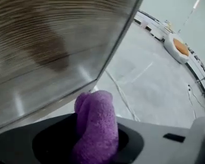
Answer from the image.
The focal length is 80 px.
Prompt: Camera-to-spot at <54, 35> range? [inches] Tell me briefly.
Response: About 2.3 inches from the camera.

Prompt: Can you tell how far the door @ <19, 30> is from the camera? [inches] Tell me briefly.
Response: Estimated at 1.2 inches.

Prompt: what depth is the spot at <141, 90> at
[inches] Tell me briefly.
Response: 25.6 inches from the camera.

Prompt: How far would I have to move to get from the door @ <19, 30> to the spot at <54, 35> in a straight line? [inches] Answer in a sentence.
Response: They're about 1.2 inches apart.

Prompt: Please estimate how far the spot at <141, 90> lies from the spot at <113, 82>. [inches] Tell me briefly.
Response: About 9.9 inches, straight-line.

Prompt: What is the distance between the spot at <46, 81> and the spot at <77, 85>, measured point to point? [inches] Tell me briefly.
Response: Close to 4.1 inches.

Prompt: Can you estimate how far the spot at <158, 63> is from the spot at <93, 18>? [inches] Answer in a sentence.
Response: They're about 52.8 inches apart.

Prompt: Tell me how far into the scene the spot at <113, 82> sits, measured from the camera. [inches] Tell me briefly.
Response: Depth: 23.2 inches.

